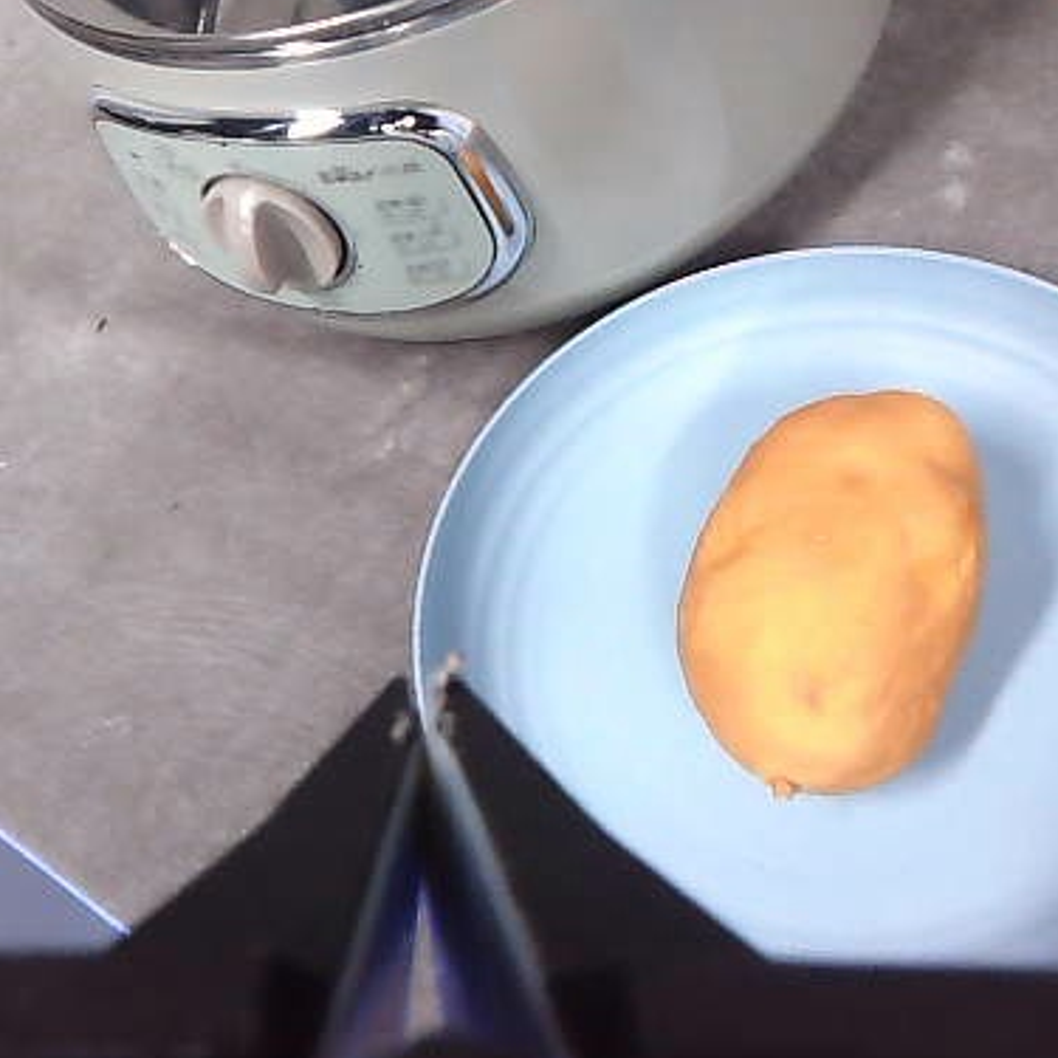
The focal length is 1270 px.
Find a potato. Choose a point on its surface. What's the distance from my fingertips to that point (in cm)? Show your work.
Where the fingertips would meet: at (424, 710), depth ≈ 13.4 cm
Potato: at (839, 560), depth ≈ 26.7 cm
Forward = object depth − fingertip depth = 26.7 − 13.4 = 13.3 cm
Right of the fingertips ≈ 8.7 cm
Down from the fingertips ≈ -0.6 cm
Distance = √(forward² + right² + down²) = √(13.3² + 8.7² + (-0.6)²) = 15.9 cm
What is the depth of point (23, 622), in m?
0.407
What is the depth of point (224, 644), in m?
0.379
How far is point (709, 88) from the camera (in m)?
0.312
